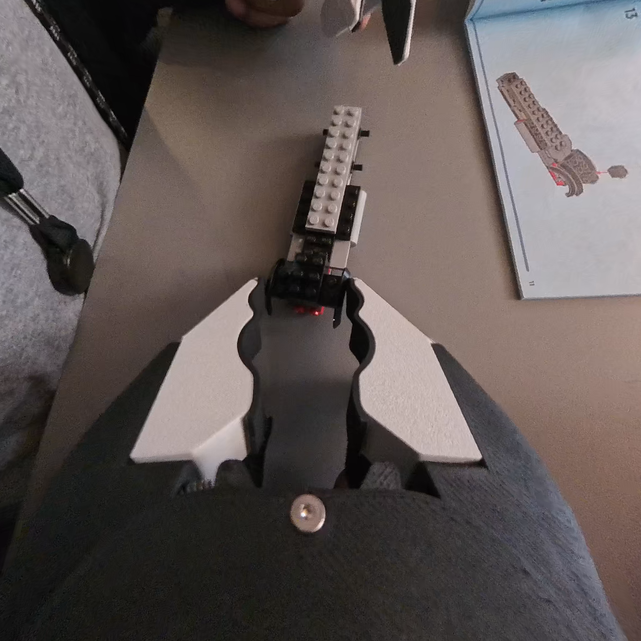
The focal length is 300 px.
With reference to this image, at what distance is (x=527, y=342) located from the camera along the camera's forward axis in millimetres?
150

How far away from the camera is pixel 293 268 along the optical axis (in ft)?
0.47

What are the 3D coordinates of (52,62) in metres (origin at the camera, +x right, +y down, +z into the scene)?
(-0.149, -0.143, 0.153)

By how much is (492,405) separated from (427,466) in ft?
0.09

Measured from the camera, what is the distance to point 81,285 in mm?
165

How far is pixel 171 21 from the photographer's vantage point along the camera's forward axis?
0.735 ft

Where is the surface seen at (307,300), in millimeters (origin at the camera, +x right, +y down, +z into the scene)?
(-7, -10, 139)

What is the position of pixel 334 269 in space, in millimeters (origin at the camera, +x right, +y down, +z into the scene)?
(7, -27, 156)

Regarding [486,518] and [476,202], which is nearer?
[486,518]

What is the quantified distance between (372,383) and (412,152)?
6.29 inches

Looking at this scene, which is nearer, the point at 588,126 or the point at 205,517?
the point at 205,517

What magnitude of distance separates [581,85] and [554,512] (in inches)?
9.48

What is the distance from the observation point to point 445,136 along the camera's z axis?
180mm

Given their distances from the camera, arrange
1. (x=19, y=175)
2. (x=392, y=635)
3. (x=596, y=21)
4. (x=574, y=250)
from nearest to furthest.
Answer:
(x=392, y=635) < (x=19, y=175) < (x=574, y=250) < (x=596, y=21)

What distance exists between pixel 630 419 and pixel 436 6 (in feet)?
0.92

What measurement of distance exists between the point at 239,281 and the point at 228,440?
11.6 centimetres

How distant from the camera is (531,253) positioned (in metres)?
0.16

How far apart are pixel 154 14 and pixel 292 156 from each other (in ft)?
0.61

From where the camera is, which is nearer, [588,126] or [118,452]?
[118,452]

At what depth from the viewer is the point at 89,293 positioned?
17.4cm

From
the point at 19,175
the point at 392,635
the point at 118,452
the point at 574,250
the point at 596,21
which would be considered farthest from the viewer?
the point at 596,21

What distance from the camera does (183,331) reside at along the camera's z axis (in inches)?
6.47

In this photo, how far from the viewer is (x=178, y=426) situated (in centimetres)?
6.8
